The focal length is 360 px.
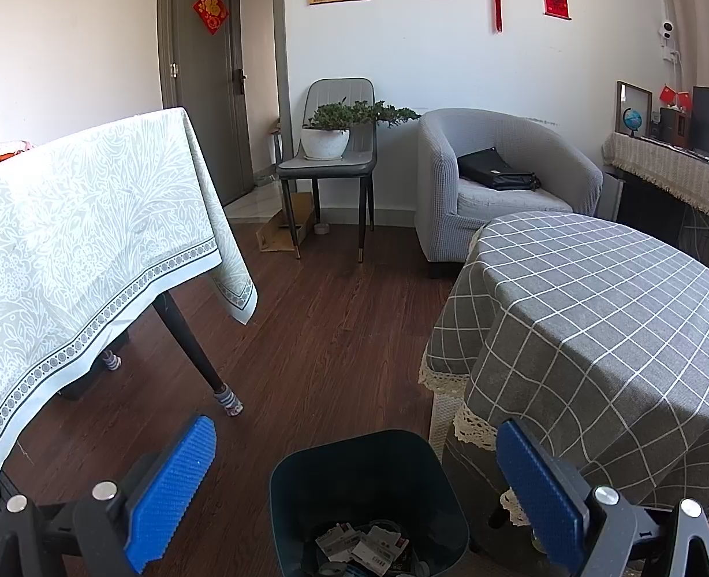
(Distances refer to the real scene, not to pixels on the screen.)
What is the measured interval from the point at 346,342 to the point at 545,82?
63.71 inches

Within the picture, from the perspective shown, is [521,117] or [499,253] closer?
[499,253]

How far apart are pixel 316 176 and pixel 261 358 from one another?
798mm

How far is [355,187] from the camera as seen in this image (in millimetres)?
1912

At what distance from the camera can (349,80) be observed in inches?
62.82

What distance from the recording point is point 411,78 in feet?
5.117

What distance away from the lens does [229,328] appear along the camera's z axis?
3.898ft

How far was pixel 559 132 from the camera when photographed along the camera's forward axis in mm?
1511

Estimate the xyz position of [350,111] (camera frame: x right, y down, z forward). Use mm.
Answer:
(-15, -761, 1392)

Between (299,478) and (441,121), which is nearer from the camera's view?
(299,478)

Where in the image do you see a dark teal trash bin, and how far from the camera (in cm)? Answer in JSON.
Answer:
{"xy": [373, 466], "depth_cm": 50.0}

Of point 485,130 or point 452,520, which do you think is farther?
point 485,130

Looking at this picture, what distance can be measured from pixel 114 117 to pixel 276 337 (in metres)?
1.613

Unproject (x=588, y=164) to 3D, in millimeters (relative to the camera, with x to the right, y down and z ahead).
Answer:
(895, -498, 1096)

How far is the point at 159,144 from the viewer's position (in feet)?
1.503

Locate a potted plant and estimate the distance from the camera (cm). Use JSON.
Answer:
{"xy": [327, 137], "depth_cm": 145.7}

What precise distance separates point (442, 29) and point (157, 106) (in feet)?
5.646

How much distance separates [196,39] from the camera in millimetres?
1861

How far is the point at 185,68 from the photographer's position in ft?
6.149

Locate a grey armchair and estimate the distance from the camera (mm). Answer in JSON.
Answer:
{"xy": [514, 203], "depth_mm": 1183}

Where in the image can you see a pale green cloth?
[27,258]
